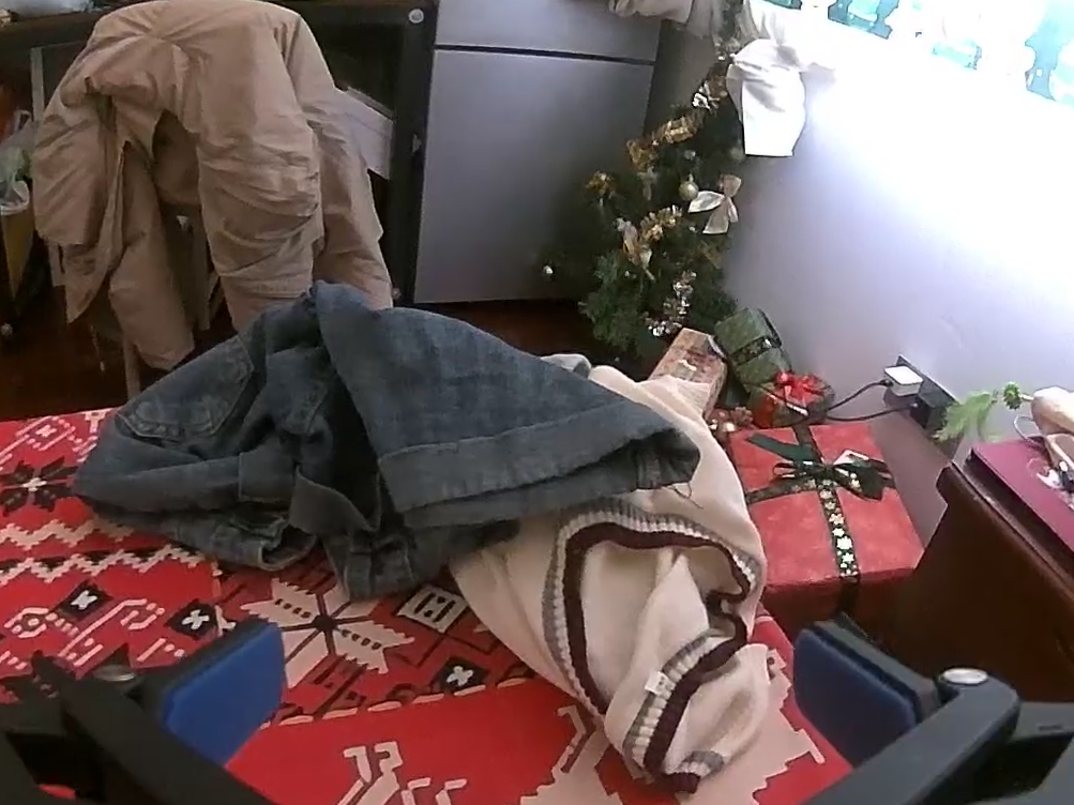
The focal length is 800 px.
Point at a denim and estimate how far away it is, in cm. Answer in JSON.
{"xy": [401, 442], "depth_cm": 46.0}
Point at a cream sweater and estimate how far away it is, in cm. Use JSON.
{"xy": [633, 597], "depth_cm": 41.7}
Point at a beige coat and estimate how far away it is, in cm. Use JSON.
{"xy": [205, 104], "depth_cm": 99.2}
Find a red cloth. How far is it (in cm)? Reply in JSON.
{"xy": [407, 728], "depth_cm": 40.6}
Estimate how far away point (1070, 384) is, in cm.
86.6
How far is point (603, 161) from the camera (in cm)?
175.0
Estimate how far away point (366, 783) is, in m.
0.374
